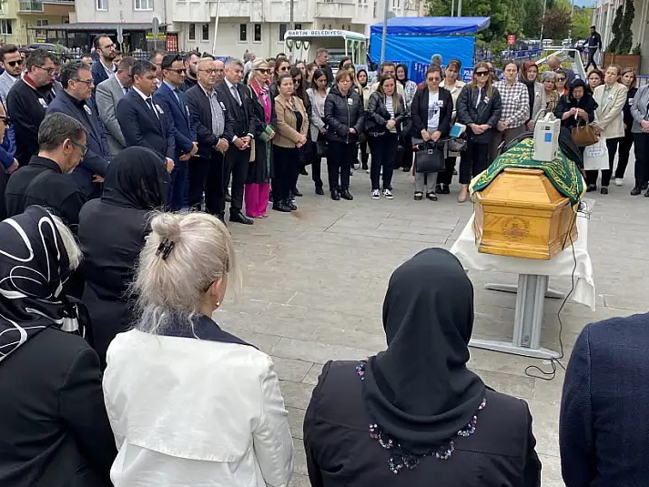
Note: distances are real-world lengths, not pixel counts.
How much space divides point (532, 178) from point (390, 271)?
241 centimetres

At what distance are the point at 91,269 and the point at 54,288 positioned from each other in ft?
3.86

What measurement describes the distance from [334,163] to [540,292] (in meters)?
5.17

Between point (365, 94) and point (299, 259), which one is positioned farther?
point (365, 94)

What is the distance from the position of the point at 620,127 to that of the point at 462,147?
2.52 m

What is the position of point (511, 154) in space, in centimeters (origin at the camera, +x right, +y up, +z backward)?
(132, 63, -512)

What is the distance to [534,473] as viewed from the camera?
1.79 m

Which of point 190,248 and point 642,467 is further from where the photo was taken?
point 190,248

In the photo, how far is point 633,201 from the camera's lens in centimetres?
1013

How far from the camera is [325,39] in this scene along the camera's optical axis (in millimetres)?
33074

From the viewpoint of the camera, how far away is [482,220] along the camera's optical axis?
4.66 m

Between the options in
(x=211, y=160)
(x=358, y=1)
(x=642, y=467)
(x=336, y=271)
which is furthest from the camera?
(x=358, y=1)

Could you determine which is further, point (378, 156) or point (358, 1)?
point (358, 1)

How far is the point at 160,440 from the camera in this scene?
1779 mm

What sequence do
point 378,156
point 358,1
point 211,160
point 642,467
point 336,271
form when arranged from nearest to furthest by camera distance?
point 642,467
point 336,271
point 211,160
point 378,156
point 358,1

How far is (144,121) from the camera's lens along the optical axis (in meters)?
6.69

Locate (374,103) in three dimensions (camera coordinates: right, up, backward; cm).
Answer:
(66, 187, -948)

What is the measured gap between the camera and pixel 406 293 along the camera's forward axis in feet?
5.51

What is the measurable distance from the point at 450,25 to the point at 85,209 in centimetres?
2489

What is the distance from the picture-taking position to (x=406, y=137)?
980 cm

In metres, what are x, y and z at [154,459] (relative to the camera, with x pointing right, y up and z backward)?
(-0.45, -0.56, -1.82)

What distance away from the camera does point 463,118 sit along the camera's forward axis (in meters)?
9.30

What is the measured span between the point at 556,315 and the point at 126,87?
4.63 m
